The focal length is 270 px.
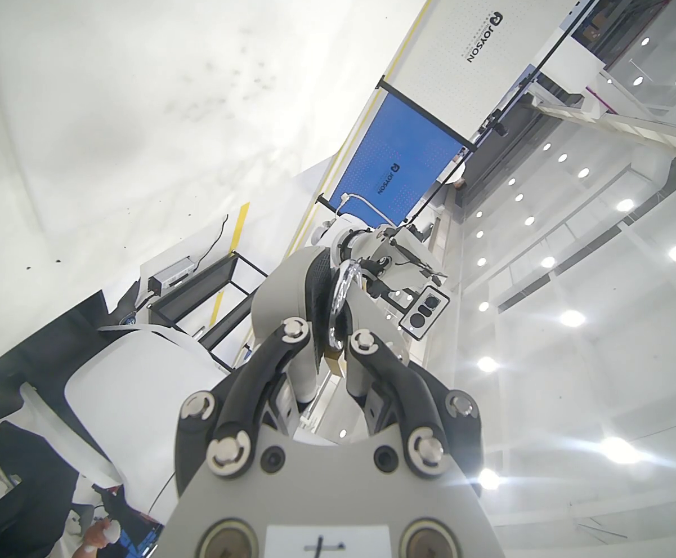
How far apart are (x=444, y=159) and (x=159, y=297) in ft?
9.91

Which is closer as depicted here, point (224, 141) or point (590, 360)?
point (224, 141)

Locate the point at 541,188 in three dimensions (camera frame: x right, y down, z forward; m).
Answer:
(4.731, -2.104, 6.060)

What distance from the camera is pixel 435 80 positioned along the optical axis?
2.67m

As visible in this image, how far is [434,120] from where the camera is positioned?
2.81 meters

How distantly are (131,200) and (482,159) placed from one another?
925.9 cm

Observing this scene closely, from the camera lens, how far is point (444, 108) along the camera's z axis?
2.77 m

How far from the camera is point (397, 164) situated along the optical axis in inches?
124.09

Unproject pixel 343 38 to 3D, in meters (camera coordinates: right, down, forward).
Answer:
(0.006, -0.293, 0.310)

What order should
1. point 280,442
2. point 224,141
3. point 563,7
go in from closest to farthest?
point 280,442, point 224,141, point 563,7

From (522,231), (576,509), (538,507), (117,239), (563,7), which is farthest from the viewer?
(522,231)

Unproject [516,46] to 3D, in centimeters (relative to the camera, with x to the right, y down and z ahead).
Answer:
(165.6, -214.6, 228.1)

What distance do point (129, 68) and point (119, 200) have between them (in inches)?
3.91

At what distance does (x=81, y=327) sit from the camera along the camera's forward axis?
65.4 cm

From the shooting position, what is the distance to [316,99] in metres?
0.37

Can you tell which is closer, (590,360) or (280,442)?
(280,442)

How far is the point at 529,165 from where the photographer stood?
6608 millimetres

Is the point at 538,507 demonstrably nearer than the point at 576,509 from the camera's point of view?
No

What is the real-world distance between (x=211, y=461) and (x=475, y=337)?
21.203ft

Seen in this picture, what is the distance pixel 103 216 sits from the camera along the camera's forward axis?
0.20m

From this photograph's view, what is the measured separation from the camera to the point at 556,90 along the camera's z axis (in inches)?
209.58

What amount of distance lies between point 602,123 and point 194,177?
7365 millimetres

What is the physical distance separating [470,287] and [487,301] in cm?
60.9
